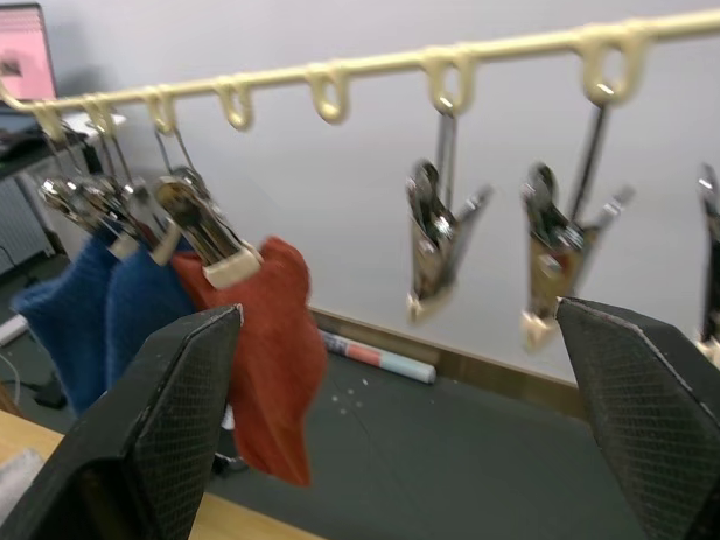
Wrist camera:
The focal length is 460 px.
the spot at pixel (x=351, y=67)–the spot at pixel (x=636, y=393) distance (inches): 4.9
camera range to the spot at pixel (x=313, y=348) (inches): 8.1
the spot at pixel (x=16, y=455) camera depth (inches): 12.0
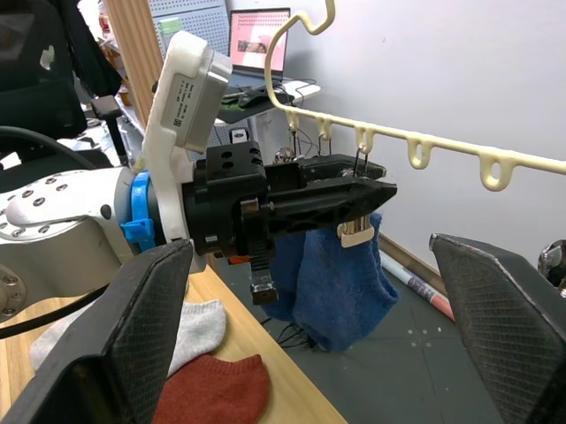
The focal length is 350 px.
the spot at pixel (x=196, y=185)–the spot at pixel (x=191, y=104) distance (inches): 1.6
camera range to the spot at pixel (x=208, y=233) (inches): 6.8
the spot at pixel (x=390, y=295) camera depth (inches): 9.7
